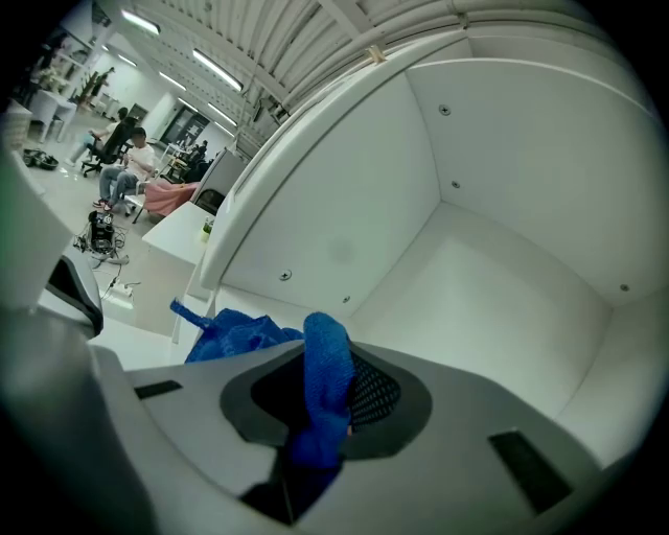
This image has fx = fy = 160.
[request] I need to know which of the spot at (x=369, y=322) and the spot at (x=283, y=296) is farther from the camera.
[reply] My answer is the spot at (x=369, y=322).
[request] The spot at (x=283, y=296) from the spot at (x=437, y=176), distance? No need to be exact.
[reply] Somewhere around 31 centimetres.
[request] I'd like the distance from the camera to the spot at (x=437, y=176). No need to be exact.
[reply] I'd say 22 centimetres.
[request] how far between the spot at (x=327, y=273) and the spot at (x=465, y=307)
No need to be exact.
[reply] Somewhere around 22 centimetres.
[request] Compare the spot at (x=327, y=273) with the spot at (x=243, y=261): which one is closer to the camera?
[reply] Going with the spot at (x=243, y=261).
[request] How far does the camera sit from the spot at (x=465, y=307)? No need to be exact.
[reply] Estimated at 20 centimetres.
